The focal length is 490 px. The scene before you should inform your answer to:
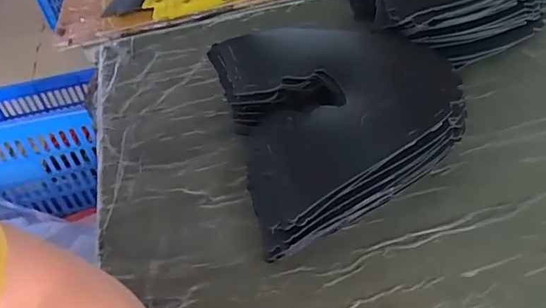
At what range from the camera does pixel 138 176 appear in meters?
0.516

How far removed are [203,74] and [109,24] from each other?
0.824 feet

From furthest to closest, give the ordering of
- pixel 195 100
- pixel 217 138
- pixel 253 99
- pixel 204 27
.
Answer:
pixel 204 27 → pixel 195 100 → pixel 217 138 → pixel 253 99

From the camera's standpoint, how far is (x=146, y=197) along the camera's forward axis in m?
0.492

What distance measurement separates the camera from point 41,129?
0.972m

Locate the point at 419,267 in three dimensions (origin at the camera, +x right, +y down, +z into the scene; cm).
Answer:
(12.3, 9.5, 40.3)

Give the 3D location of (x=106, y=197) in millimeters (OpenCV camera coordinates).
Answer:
(-159, 42, 497)

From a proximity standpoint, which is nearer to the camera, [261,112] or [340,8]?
[261,112]

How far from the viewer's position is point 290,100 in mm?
496

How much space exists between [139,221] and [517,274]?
1.104 feet

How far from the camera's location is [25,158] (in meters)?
0.975

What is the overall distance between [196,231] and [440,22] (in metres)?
0.350

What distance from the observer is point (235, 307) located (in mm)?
401

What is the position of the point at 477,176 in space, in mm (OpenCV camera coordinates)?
(200, 23, 462)

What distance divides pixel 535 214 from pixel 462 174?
76mm

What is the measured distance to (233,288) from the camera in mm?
413

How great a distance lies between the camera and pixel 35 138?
3.175ft

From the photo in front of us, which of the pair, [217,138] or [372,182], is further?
[217,138]

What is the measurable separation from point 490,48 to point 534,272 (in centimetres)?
29.9

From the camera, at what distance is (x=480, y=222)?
42.6cm

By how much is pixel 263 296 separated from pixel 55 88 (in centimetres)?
115.7

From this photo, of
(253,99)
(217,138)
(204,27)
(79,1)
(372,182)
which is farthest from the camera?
(79,1)

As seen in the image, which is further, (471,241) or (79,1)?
(79,1)
